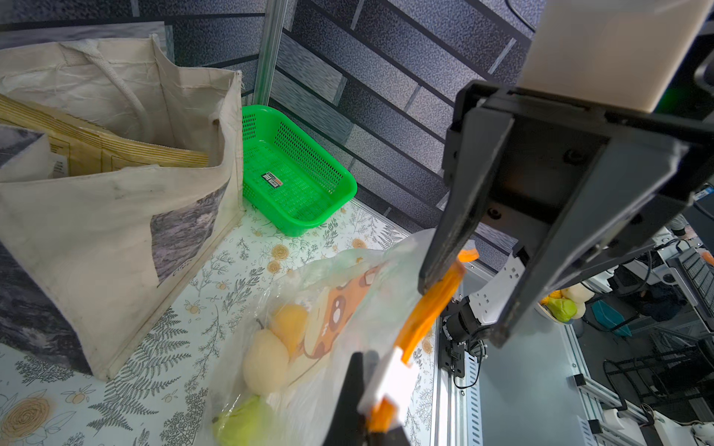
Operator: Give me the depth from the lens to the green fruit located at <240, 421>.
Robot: 14.6 in.
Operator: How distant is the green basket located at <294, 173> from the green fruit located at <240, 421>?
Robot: 22.1 in.
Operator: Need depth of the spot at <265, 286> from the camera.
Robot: 20.6 in.
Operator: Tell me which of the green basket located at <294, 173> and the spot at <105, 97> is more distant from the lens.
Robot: The green basket located at <294, 173>.
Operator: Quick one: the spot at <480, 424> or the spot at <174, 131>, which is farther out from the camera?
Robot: The spot at <480, 424>.
